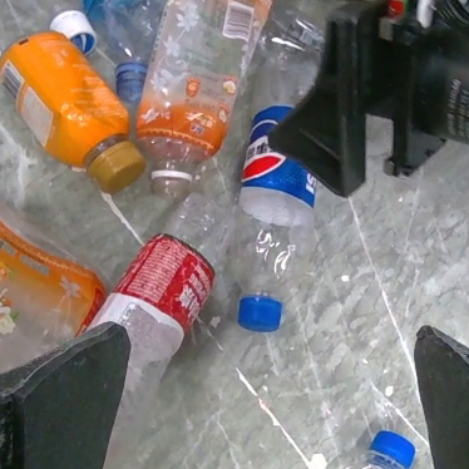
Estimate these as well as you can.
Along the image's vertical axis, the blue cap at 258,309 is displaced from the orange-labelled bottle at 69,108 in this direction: down.
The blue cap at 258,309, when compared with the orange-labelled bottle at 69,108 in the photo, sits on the right.
